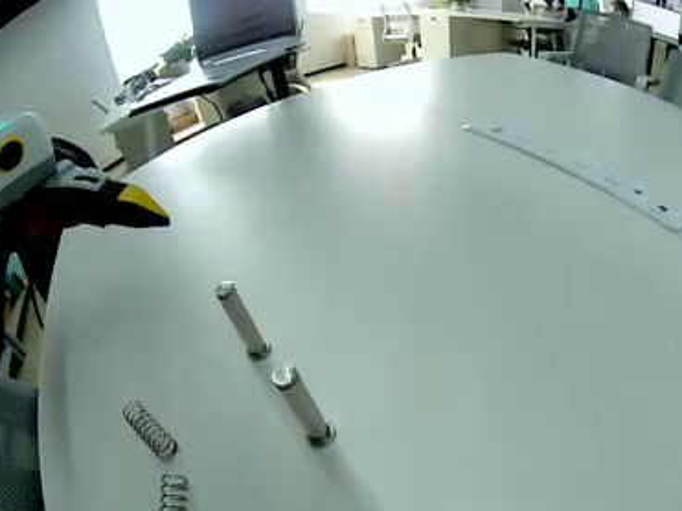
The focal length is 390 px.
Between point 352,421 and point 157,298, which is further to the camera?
point 157,298

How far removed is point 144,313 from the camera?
313 millimetres

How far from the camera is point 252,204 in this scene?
41.3cm

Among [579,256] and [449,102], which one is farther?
[449,102]

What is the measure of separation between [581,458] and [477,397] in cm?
6.6

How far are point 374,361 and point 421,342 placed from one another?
31mm

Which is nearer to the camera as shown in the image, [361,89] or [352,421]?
[352,421]

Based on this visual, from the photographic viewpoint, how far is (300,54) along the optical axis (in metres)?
4.080

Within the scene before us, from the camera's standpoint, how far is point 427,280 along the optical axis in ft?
0.878

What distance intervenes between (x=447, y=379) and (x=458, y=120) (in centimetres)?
42.1

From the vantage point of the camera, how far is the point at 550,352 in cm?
20.0

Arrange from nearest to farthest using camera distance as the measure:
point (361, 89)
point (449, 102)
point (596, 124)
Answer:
1. point (596, 124)
2. point (449, 102)
3. point (361, 89)

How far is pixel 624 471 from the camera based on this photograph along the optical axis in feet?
0.438

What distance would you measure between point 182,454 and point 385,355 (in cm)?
13.8

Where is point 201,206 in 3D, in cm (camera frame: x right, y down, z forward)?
(-16.6, -6.4, 44.4)

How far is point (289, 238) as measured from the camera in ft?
1.129

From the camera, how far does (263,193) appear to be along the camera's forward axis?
16.82 inches

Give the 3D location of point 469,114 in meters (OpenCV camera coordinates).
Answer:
(0.176, -0.214, 0.527)

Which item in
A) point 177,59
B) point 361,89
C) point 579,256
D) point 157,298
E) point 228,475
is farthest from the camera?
point 177,59

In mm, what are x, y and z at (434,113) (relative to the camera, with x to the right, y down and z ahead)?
(129, -219, 547)

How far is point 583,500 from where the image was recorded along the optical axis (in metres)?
0.129

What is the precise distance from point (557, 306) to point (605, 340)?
4.0 cm

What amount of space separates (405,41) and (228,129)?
3.856m
